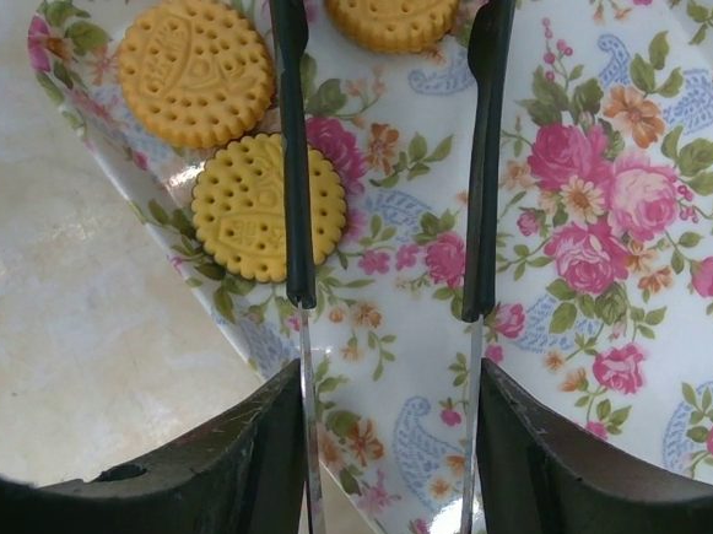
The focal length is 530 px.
Should a planner that only sees the left half of the picture be able to grasp the floral tray seen at x=648, y=405? Answer: no
Which side, left or right, should the arm veer to avoid clipping the orange biscuits seen at x=194, y=70? Answer: right
